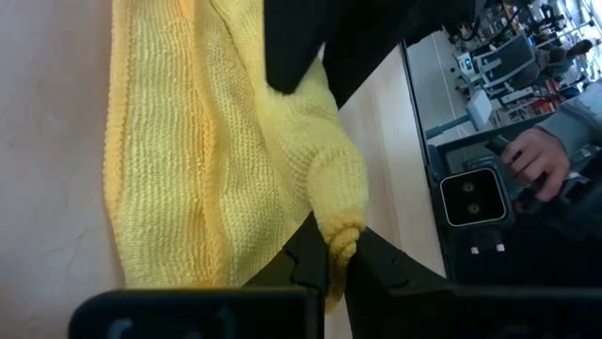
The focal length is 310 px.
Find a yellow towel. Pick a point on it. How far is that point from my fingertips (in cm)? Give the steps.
Where the fingertips would meet: at (331, 225), depth ≈ 11.0 cm
Yellow towel: at (232, 156), depth ≈ 11.1 cm
Forward = object depth - fingertip depth = 11.1 - 11.0 = 0.1 cm
Right of the fingertips ≈ -3.6 cm
Down from the fingertips ≈ -2.5 cm
Distance = sqrt(forward^2 + right^2 + down^2) = sqrt(0.1^2 + (-3.6)^2 + (-2.5)^2) = 4.4 cm
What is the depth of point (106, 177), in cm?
8.5
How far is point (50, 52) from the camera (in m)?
0.08
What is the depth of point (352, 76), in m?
0.13
